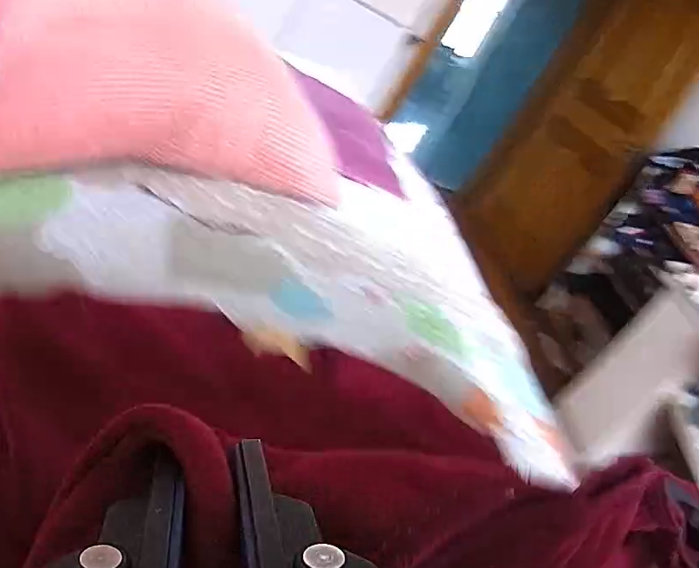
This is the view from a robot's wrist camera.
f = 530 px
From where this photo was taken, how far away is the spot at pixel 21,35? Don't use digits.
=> Thirty-eight centimetres
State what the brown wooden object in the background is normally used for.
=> closing off a doorway
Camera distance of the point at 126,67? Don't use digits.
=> Forty-one centimetres
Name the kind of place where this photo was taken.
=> indoors, in a cluttered room
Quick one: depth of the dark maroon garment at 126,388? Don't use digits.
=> Twenty-eight centimetres
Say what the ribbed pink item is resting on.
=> a white fabric with colourful patches
